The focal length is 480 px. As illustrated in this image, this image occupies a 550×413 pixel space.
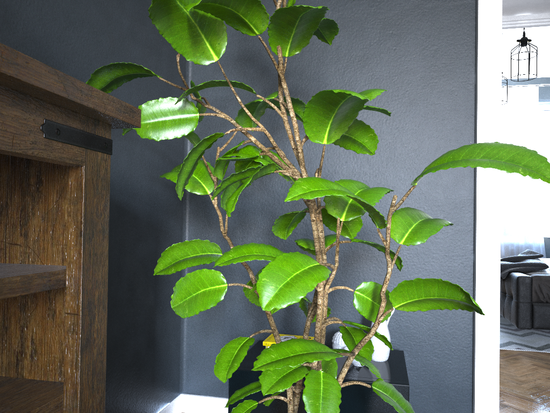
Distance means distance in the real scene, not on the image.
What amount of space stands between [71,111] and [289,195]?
0.44m

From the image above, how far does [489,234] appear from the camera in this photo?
6.71 ft

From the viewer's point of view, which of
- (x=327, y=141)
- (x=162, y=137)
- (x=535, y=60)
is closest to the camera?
(x=327, y=141)

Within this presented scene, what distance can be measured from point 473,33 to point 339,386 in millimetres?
1747

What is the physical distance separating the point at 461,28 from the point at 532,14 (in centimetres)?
114

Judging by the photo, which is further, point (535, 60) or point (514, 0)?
point (535, 60)

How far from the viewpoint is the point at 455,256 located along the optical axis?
6.92 ft

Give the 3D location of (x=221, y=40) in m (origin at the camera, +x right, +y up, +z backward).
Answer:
(-0.13, 0.41, -1.13)

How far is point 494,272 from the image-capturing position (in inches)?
80.4

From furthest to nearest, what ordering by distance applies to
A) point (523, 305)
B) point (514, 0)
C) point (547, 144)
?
point (547, 144), point (523, 305), point (514, 0)

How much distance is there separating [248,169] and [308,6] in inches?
14.9

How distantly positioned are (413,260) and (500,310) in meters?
2.46

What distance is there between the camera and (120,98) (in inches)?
70.6

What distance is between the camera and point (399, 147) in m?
2.17

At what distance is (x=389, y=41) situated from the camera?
2.19m

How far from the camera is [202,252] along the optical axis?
144cm

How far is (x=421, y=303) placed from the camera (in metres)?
1.06

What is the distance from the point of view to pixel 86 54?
5.20 feet

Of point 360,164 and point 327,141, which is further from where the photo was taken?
point 360,164

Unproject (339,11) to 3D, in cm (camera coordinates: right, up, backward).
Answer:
(30, 96, -224)

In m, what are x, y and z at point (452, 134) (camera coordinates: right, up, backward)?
(0.79, 0.36, -2.12)

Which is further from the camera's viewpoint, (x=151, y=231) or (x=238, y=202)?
(x=238, y=202)

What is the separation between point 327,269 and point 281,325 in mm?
1319
